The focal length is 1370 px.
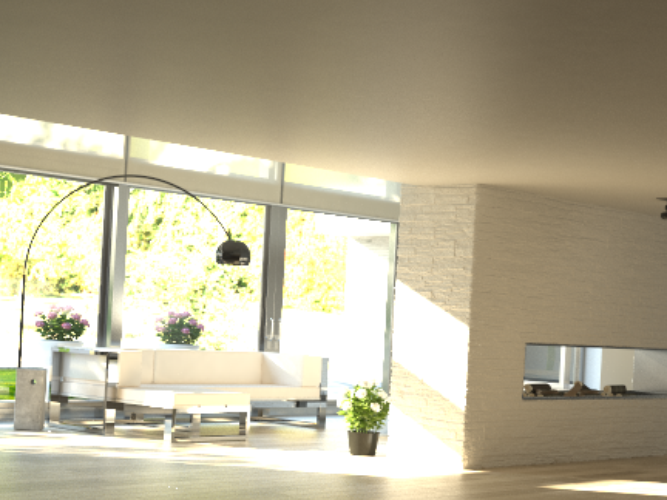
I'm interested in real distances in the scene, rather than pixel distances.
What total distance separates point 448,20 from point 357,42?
0.52m

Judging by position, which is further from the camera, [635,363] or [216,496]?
[635,363]

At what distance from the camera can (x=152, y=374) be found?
11588 millimetres

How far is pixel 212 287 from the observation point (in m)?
13.0

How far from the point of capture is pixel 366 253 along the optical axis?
14.5m

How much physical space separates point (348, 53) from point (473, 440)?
4.74 m

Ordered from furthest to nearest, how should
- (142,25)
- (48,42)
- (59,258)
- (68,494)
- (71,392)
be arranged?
(59,258) > (71,392) > (68,494) > (48,42) > (142,25)

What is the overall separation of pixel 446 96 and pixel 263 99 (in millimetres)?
899

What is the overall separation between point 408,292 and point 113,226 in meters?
3.56

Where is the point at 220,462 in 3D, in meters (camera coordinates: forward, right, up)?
(9.01, -0.74, -1.40)

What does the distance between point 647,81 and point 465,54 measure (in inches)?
31.0

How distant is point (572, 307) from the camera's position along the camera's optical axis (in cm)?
1013

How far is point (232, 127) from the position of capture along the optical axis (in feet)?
23.9

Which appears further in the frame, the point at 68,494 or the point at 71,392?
the point at 71,392

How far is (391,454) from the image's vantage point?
31.7 ft

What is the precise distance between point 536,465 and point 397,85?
4.77 metres

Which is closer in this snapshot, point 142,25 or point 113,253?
point 142,25

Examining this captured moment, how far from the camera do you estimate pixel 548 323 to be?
992cm

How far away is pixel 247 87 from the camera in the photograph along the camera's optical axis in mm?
5999

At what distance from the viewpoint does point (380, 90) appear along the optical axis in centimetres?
586

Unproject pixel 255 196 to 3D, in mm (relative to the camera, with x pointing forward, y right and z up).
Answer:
(13298, -743, 509)

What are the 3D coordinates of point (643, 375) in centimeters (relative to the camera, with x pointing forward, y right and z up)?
(1194, 274, -111)

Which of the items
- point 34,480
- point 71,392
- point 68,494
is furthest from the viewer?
point 71,392
